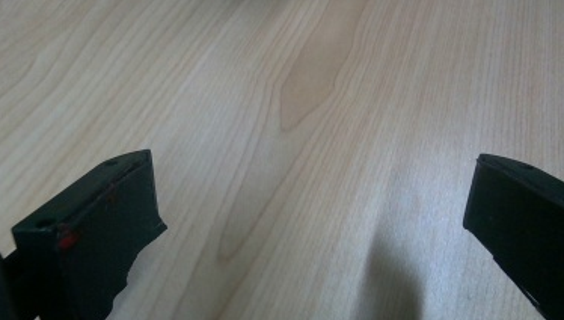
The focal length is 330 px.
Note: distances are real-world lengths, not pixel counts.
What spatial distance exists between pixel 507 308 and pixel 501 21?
0.499 feet

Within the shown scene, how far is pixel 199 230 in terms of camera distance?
0.12 meters

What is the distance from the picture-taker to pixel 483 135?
144 millimetres

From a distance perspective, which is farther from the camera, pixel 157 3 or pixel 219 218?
pixel 157 3

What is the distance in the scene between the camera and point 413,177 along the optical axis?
13.3 centimetres

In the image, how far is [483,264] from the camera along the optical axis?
0.384 ft

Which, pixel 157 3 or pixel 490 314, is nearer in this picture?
pixel 490 314

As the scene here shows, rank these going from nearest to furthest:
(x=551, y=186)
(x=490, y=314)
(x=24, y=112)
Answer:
(x=551, y=186), (x=490, y=314), (x=24, y=112)

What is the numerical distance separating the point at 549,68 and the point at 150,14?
211 mm

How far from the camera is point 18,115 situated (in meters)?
0.14

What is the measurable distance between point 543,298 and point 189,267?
99mm

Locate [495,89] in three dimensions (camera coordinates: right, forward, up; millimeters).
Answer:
(103, 157, 34)

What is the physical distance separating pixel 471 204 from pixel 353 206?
0.05m

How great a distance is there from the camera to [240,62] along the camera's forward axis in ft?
0.53

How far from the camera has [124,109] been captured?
0.15m

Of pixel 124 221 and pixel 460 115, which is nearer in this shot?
pixel 124 221

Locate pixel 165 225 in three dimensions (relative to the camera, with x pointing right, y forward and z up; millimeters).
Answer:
(-43, 120, -24)

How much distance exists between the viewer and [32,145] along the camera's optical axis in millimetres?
137

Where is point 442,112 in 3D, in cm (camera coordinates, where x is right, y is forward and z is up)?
(7.4, 14.9, 2.2)

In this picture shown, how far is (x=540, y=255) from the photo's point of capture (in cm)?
6.8

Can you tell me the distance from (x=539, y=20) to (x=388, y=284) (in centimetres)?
17.6

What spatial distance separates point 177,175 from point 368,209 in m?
0.08

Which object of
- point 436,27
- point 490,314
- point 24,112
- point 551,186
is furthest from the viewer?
point 436,27
